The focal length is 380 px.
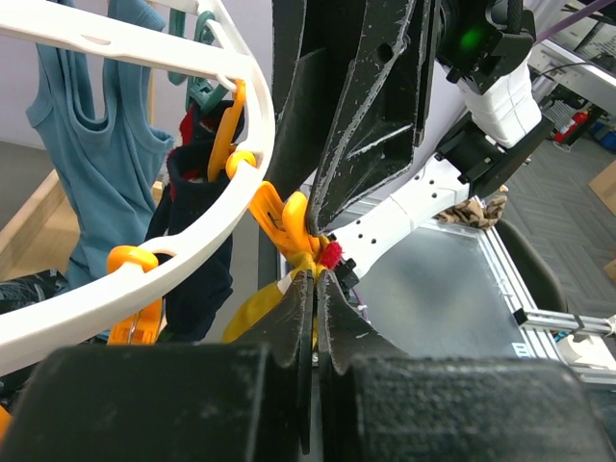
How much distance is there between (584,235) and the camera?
3.241 meters

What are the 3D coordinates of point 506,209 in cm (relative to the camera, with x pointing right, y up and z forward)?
(158.7, 18.3, 306.1)

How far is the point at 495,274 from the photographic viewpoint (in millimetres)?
872

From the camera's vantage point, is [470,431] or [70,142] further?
[70,142]

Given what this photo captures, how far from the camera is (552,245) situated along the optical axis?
2934 millimetres

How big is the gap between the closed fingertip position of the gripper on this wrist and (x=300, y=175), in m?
0.064

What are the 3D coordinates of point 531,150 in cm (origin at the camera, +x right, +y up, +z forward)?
(27.7, 10.3, 47.2)

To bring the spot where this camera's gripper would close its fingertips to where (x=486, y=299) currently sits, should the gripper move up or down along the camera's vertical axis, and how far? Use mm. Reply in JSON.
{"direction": "down", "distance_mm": 127}

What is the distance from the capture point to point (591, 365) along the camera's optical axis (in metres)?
0.775

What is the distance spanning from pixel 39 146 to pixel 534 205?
359.7cm

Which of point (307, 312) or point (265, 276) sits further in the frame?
point (265, 276)

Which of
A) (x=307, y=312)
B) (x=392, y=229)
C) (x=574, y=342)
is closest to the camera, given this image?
(x=307, y=312)

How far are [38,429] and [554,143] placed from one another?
5643 millimetres

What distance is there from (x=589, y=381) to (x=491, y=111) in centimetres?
63.5

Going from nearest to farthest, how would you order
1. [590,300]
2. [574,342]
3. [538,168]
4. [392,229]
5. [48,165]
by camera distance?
[392,229], [48,165], [574,342], [590,300], [538,168]

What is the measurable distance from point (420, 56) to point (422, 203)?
0.350 meters

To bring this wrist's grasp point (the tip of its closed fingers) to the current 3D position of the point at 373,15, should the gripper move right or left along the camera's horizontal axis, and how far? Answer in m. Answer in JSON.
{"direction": "right", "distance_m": 0.023}

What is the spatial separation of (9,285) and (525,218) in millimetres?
3395

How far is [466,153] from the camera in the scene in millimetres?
497

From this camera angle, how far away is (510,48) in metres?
0.272

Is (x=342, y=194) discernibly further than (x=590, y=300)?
No

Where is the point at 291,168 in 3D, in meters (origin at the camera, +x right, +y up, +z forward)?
(-0.011, 0.030, 0.182)

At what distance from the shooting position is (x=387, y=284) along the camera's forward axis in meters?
0.728

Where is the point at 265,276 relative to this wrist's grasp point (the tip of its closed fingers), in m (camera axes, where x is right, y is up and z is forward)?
(-0.082, -0.057, 0.490)

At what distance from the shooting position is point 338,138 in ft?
0.513

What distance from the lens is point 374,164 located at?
19.3 cm

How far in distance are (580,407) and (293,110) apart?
16.2cm
